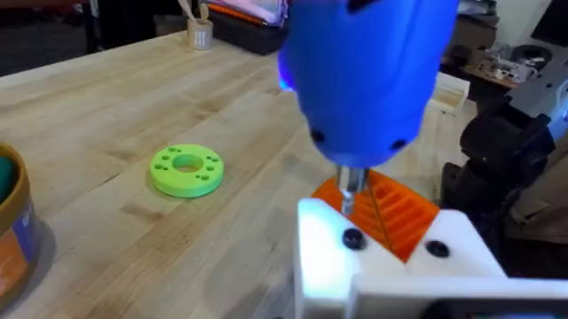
For the bright green disc at 186,165, the width is 8.7 centimetres.
The range from the camera to the bright green disc at 186,165 is 43.1 centimetres.
